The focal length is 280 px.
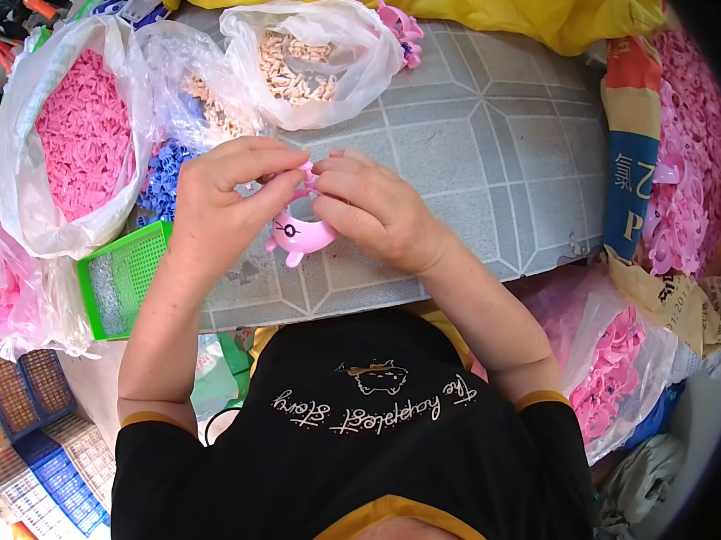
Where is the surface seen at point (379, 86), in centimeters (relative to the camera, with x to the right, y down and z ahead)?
(2.8, -21.0, 27.6)

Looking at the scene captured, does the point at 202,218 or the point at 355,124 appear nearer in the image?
the point at 202,218

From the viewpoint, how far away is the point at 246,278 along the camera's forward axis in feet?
1.10

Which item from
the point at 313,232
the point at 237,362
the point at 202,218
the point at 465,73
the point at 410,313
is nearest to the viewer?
the point at 202,218

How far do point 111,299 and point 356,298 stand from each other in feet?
1.32

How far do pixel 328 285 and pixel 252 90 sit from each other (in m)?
0.26

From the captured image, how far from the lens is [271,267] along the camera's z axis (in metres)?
0.34

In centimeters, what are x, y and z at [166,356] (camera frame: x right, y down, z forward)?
(-17.6, 8.3, 20.8)

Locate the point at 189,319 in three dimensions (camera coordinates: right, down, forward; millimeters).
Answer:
(-144, 44, 208)

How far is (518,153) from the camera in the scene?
312 mm

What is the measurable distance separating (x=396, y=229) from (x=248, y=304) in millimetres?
226

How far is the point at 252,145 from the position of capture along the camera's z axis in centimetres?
18.8

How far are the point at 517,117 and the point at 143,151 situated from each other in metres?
0.51

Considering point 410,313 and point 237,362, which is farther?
point 237,362

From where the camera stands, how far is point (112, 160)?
11.51 inches

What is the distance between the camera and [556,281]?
47.0cm

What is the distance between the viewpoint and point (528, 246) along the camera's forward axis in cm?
32.4

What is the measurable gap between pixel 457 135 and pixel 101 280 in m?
0.59

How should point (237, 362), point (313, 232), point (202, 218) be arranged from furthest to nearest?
1. point (237, 362)
2. point (313, 232)
3. point (202, 218)

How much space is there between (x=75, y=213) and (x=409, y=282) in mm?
533

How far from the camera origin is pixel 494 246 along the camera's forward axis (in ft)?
1.07

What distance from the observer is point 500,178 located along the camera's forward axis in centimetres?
31.4
